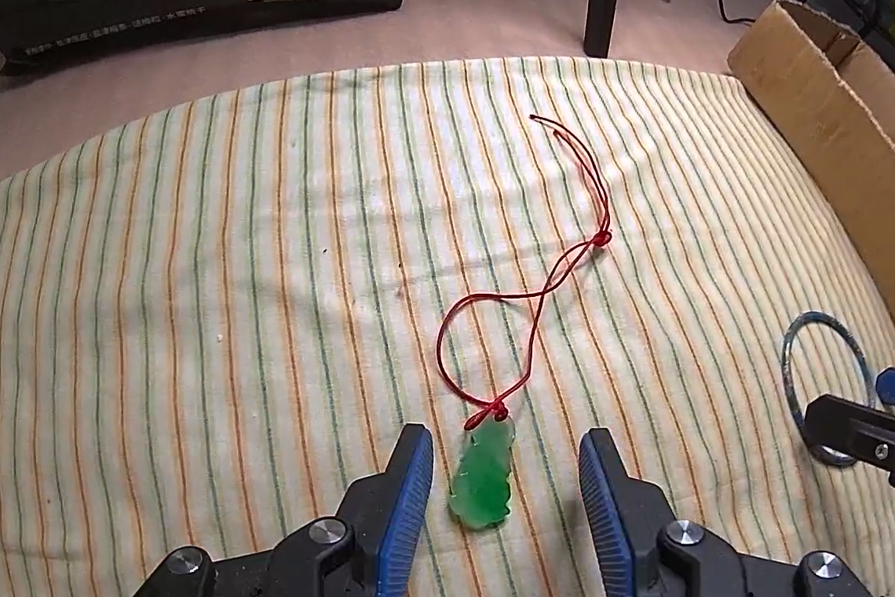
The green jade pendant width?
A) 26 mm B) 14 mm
B
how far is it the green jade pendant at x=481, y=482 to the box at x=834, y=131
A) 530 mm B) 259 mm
B
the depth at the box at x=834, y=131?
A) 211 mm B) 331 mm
A
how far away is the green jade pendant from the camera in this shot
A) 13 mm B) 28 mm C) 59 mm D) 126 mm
D
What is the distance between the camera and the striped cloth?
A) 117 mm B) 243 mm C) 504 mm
A
